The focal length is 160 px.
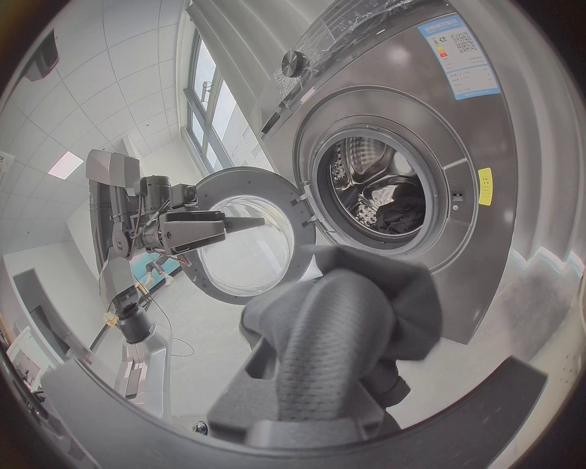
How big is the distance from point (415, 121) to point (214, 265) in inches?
22.35

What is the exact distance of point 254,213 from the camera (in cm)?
44.4

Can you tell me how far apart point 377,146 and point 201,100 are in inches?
102.29

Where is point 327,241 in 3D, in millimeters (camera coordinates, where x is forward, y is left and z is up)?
(558, -122, -27)

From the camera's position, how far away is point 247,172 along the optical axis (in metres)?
0.419

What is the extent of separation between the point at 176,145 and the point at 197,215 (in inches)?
178.30

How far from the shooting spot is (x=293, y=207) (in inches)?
18.65

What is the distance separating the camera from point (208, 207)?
41.1cm

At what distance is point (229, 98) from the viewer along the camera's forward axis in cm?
143.0

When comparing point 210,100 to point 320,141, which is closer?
point 320,141

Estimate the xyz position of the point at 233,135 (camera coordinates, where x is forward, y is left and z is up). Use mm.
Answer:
(1896, 827, 1361)

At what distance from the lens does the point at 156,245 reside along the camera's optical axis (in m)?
0.195

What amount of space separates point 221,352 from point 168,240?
0.873m

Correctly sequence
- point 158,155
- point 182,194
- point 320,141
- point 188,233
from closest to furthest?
point 188,233, point 182,194, point 320,141, point 158,155

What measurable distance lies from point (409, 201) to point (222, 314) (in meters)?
1.254

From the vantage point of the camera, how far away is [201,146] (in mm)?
3055

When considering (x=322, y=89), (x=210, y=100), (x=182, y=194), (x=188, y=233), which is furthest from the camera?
(x=210, y=100)

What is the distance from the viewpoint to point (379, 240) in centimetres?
42.0

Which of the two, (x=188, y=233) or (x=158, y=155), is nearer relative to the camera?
(x=188, y=233)

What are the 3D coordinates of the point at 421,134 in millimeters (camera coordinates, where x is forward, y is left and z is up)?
(169, -189, 147)

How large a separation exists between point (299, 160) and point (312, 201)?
134 mm

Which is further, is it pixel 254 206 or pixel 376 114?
pixel 254 206

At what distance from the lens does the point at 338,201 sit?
1.614 feet
